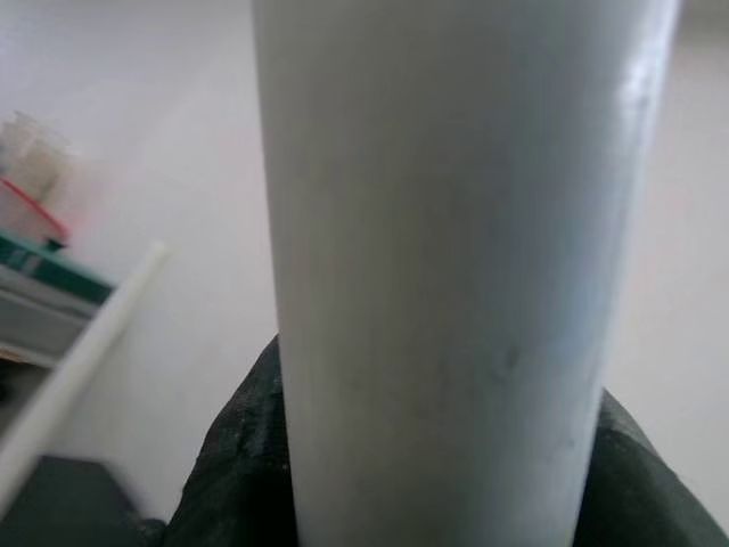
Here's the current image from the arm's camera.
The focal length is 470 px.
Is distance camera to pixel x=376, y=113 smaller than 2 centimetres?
no
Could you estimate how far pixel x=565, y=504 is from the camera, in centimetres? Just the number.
6.2
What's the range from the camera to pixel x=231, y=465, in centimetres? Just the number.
6.0
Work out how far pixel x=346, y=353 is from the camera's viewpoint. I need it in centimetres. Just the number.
6.2
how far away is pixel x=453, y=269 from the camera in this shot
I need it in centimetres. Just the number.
5.6
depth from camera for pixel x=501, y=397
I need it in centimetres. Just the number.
6.1
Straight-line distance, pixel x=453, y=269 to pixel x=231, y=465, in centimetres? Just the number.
3.8
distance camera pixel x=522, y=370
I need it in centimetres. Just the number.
6.2
